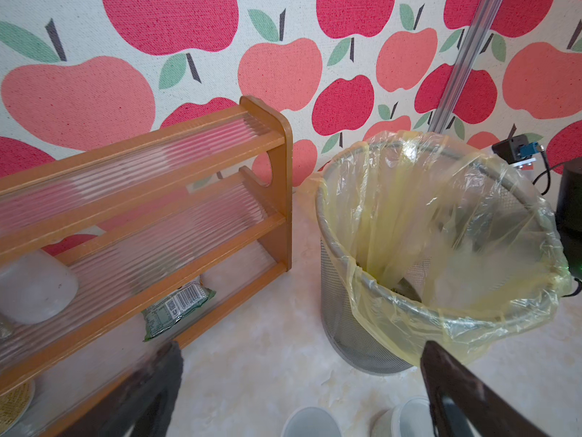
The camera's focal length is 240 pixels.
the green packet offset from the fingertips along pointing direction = 0.229 meters
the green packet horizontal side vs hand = left
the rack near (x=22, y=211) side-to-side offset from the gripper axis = 0.233 meters to the left
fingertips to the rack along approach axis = 0.119 meters
